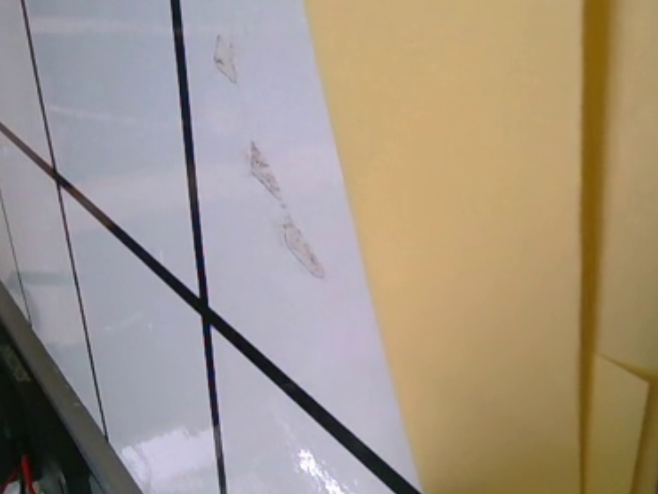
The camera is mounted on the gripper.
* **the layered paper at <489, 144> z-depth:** 6 cm
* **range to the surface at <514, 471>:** 7 cm
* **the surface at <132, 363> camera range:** 20 cm
